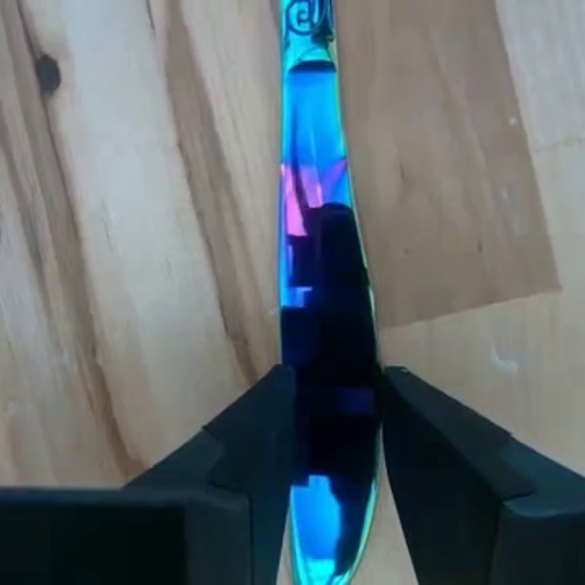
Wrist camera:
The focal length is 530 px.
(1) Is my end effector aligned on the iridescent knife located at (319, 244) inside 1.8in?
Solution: Yes
